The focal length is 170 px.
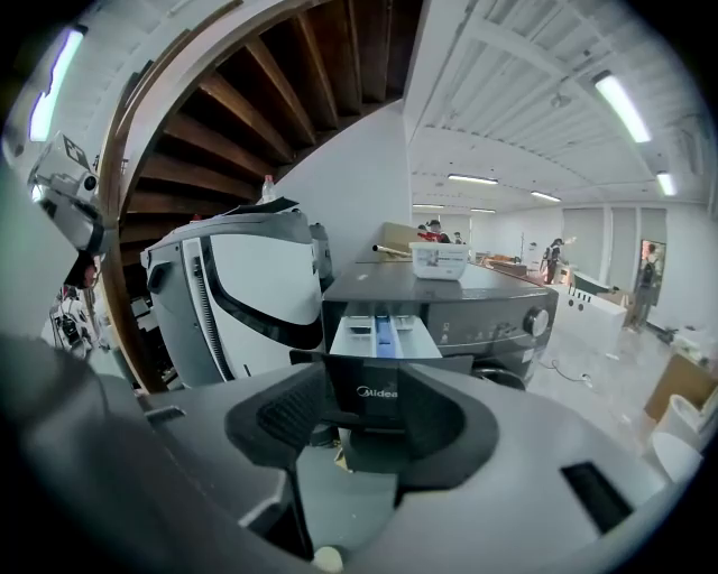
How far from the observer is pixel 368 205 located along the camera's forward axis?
160.0 cm

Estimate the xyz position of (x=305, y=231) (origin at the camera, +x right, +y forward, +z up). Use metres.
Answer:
(-0.219, 0.644, 0.210)

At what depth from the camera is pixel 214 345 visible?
436mm

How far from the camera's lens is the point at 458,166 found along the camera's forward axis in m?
2.836

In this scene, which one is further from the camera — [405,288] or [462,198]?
[462,198]

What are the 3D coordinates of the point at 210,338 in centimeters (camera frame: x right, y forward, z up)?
(-48.7, 43.0, -17.6)

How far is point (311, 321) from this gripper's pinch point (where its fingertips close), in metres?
0.518

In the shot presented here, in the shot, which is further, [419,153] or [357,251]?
[419,153]

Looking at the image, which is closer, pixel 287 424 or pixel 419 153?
pixel 287 424

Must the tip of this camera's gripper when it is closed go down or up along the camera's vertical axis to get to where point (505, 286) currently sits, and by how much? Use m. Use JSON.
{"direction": "up", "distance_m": 0.047}

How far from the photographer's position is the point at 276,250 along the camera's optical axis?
47.6 cm

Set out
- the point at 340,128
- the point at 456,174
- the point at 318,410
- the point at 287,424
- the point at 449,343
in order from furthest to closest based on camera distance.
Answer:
the point at 456,174, the point at 340,128, the point at 449,343, the point at 318,410, the point at 287,424

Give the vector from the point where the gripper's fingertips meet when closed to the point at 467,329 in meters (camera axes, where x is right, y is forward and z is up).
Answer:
(0.217, 0.189, -0.036)

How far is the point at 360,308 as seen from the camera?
315 mm

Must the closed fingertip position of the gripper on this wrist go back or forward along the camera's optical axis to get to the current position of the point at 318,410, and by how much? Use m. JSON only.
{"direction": "back", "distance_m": 0.021}

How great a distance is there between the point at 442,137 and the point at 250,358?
3327 millimetres

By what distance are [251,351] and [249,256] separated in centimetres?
30.2

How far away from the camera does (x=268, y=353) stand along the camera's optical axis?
49.0 centimetres

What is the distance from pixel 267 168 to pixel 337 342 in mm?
1782

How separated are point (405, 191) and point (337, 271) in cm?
109.5

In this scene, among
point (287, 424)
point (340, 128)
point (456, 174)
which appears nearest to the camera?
point (287, 424)

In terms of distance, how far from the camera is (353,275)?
0.526m

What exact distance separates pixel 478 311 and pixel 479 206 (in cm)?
646.8

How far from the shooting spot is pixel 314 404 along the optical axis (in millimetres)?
83

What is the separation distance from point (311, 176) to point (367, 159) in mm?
585

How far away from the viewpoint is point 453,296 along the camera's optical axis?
1.003ft

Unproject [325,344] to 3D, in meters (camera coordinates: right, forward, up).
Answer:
(-0.074, 0.349, -0.131)
